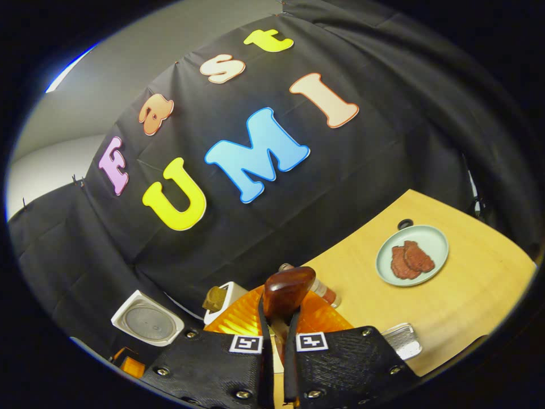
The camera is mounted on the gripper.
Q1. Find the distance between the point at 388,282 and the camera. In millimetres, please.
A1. About 346 mm.

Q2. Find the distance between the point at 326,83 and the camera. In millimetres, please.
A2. About 585 mm.

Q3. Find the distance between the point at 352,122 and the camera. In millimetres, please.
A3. About 613 mm.

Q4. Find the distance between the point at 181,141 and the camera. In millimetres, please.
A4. About 706 mm.

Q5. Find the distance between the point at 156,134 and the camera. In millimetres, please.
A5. About 706 mm.

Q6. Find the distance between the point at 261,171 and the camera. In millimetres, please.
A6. About 709 mm.

